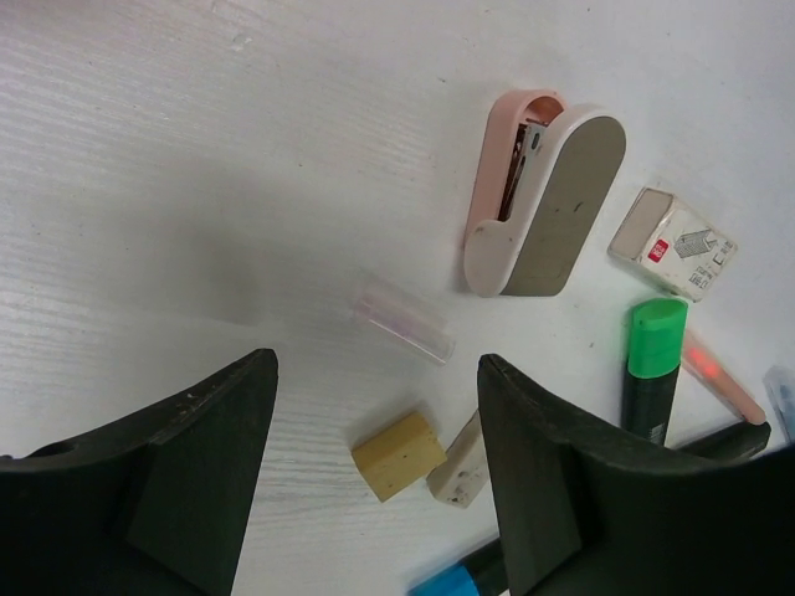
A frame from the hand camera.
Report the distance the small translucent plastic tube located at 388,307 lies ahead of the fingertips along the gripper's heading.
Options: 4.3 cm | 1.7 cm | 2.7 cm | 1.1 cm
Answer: 2.7 cm
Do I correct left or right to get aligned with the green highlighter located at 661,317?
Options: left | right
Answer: right
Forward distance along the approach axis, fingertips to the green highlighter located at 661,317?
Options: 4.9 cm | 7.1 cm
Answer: 4.9 cm
